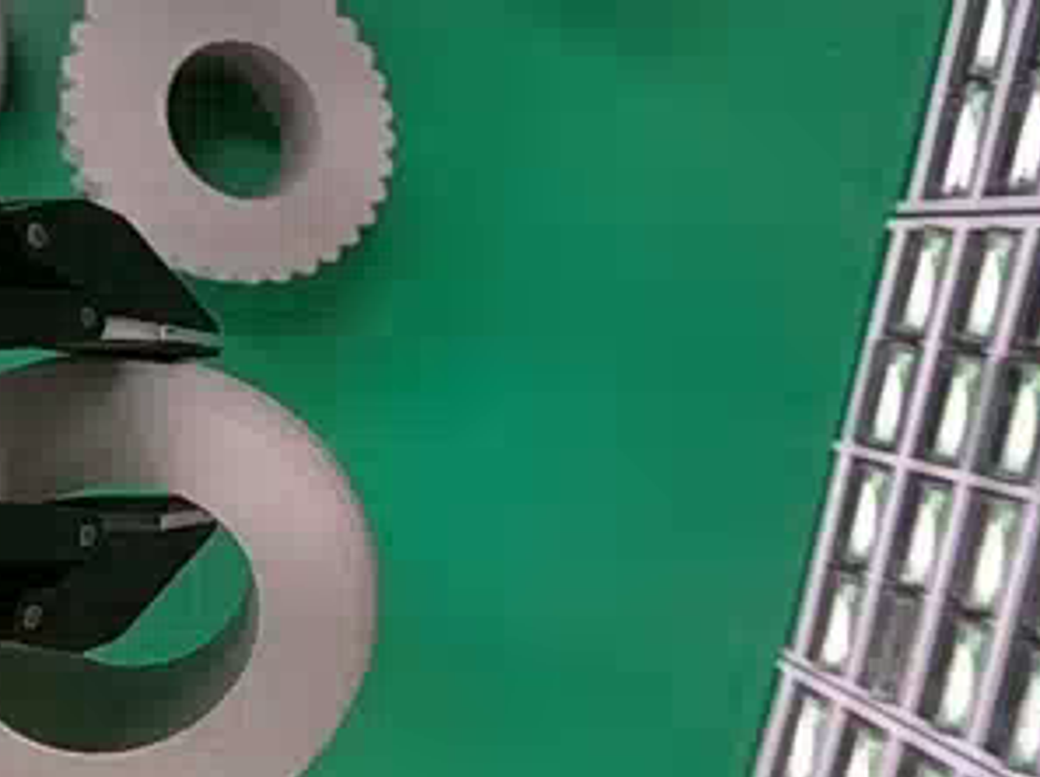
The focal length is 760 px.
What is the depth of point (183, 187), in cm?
24.4
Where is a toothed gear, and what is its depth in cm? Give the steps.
Location: (243, 239)
Edge pixels: (64, 141), (393, 141)
Apparent size = 393 - 64 = 329 px
Physical size ≈ 10.5 cm
Distance from the camera = focal length * physical size / apparent size = 760 * 10.5 / 329 = 24.3 cm
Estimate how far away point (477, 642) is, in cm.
40.4
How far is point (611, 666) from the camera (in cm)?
46.5
